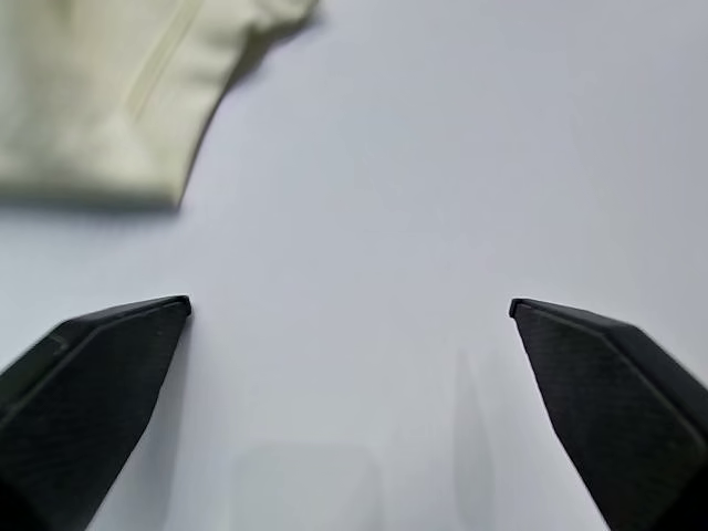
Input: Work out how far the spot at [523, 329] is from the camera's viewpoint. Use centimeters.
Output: 9.3
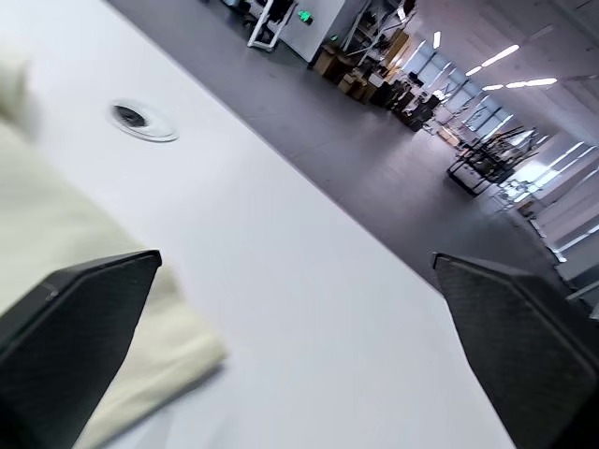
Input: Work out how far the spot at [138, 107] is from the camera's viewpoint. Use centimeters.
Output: 28.4
